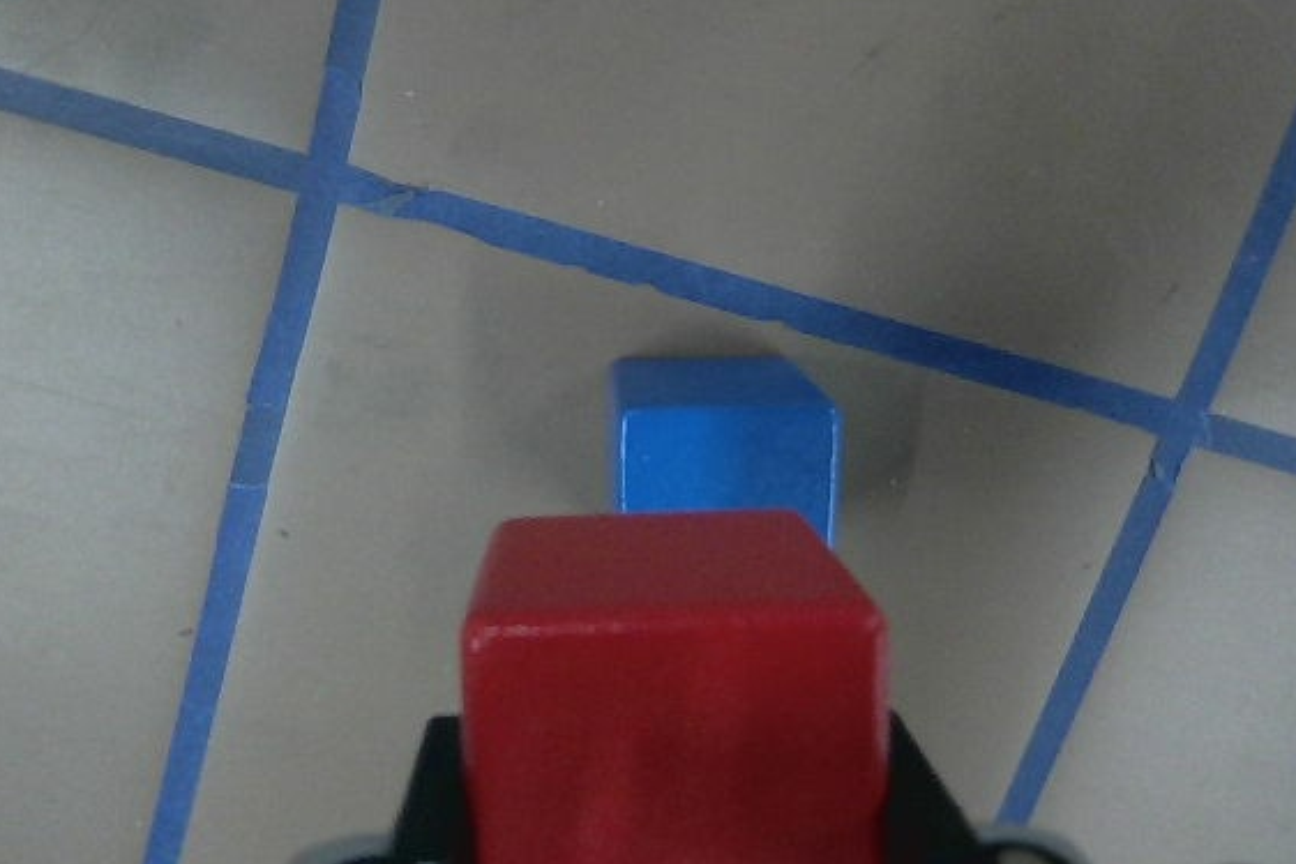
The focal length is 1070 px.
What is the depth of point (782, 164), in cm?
27.0
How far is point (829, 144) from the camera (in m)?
0.269
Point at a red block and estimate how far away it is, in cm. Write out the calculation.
Pixel: (676, 717)
Edges: (464, 724), (886, 724)
Size in the image = 886 - 464 = 422 px
True size ≈ 4.9 cm
Distance = focal length × true size / size in the image = 1070 × 4.9 / 422 = 12.4 cm
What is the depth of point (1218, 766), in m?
0.317
